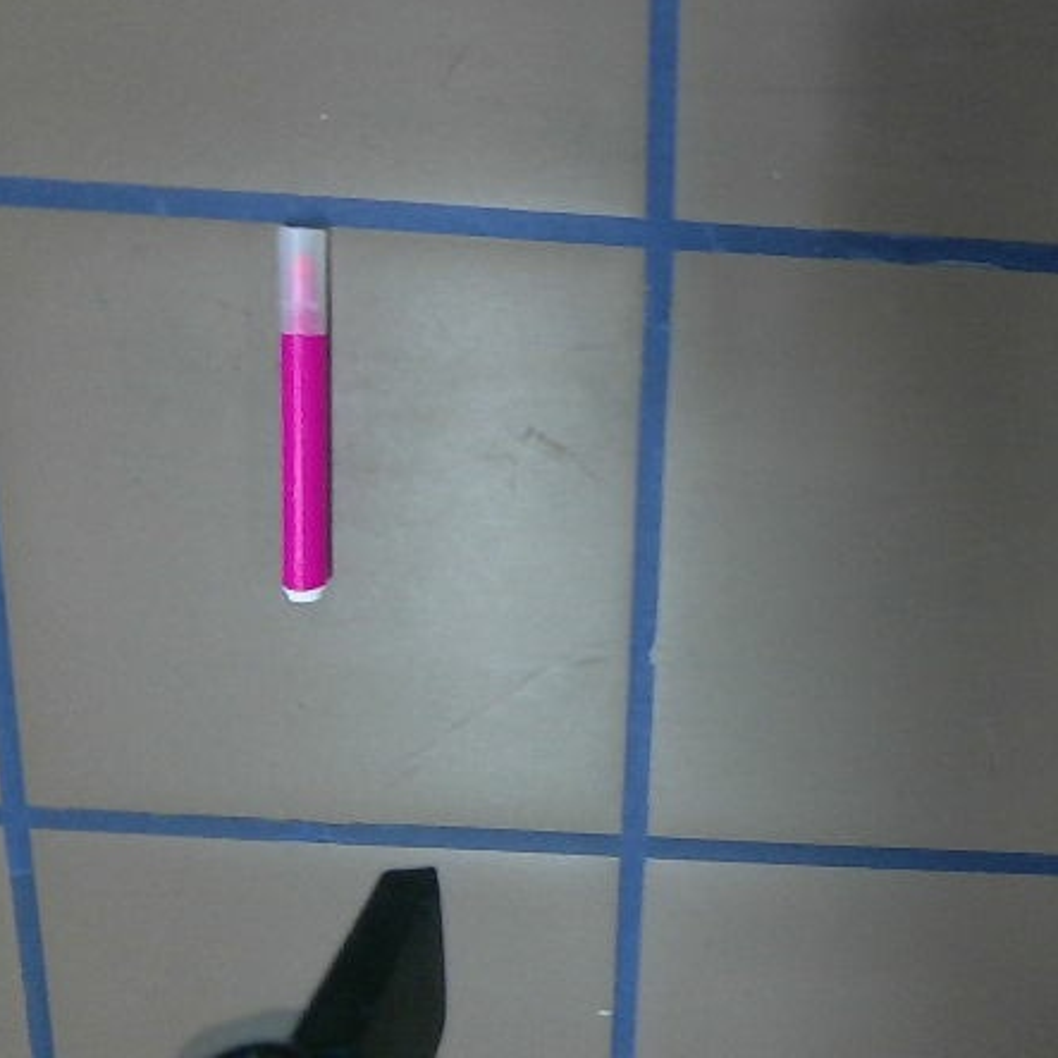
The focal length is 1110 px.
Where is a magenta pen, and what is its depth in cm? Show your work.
Pixel: (304, 423)
Edge pixels: (303, 227), (308, 600)
Apparent size = √((308 − 303)² + (600 − 227)²) = 373 px
Real size ≈ 13.5 cm
Depth = focal length × real size / apparent size = 1110 × 13.5 / 373 = 40.2 cm
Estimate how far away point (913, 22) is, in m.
0.371
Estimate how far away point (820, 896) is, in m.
0.453
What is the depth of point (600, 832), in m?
0.444
